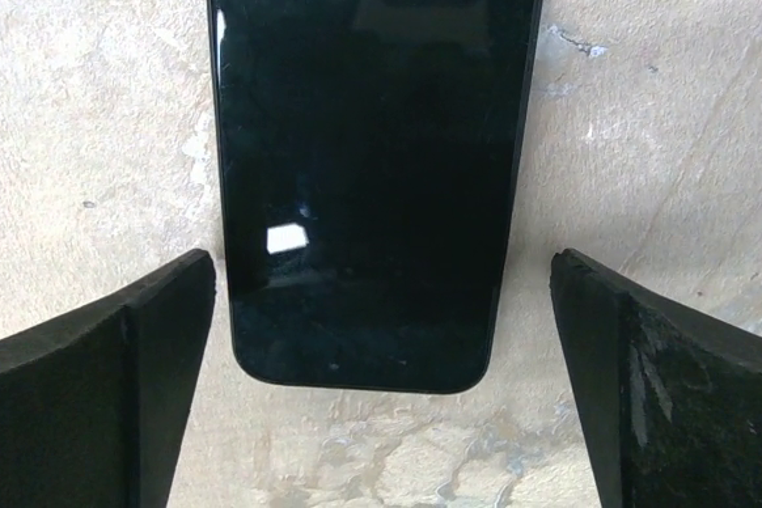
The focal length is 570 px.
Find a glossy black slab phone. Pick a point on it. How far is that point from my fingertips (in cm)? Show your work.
Where the fingertips would meet: at (382, 261), depth ≈ 15.0 cm
Glossy black slab phone: at (373, 115), depth ≈ 13.2 cm
Forward = object depth - fingertip depth = 13.2 - 15.0 = -1.8 cm
Right of the fingertips ≈ -0.2 cm
Down from the fingertips ≈ -3.5 cm
Distance = √(forward² + right² + down²) = √((-1.8)² + (-0.2)² + (-3.5)²) = 3.9 cm
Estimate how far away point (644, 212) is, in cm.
14.6
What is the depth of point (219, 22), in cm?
12.5
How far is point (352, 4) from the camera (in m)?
0.123
